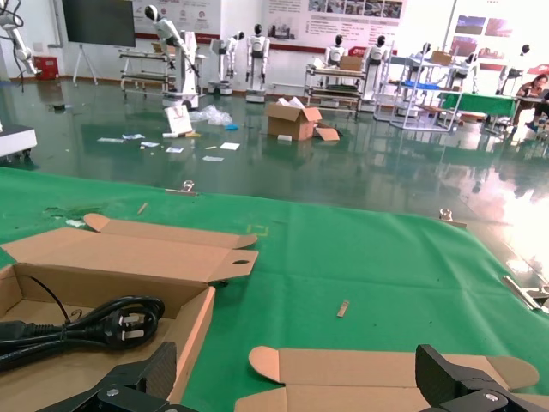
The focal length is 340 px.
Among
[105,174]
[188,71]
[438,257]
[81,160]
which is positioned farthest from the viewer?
[188,71]

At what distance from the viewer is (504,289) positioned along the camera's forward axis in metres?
0.515

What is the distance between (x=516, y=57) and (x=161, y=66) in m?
5.522

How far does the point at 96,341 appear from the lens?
1.126 feet

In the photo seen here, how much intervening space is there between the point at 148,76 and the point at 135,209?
18.664 ft

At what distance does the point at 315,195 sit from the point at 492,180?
2.074 meters

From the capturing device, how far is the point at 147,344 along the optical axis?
36.2 centimetres

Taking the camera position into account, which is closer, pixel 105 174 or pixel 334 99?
pixel 105 174

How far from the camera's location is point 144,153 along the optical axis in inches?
130.19

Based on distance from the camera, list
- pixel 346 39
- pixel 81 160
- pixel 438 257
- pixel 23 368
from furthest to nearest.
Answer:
pixel 346 39 > pixel 81 160 > pixel 438 257 > pixel 23 368

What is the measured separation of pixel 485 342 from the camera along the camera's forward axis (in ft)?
1.343

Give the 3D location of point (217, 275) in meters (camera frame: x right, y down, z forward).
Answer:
(-0.071, 0.082, 0.408)

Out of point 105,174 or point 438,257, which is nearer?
point 438,257

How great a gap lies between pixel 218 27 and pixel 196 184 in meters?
4.054

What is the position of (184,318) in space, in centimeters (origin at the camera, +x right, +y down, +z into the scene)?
(-9.9, 11.7, 35.8)

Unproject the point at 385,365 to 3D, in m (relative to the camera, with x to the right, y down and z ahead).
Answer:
(0.120, 0.172, 0.365)

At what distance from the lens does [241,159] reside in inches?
135.49

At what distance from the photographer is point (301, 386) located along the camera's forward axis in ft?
1.087

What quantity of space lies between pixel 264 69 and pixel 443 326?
5909 millimetres

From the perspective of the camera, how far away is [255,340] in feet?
1.269

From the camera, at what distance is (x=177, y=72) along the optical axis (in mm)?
5036

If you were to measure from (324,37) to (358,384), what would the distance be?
236.10 inches

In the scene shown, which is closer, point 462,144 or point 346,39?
point 462,144
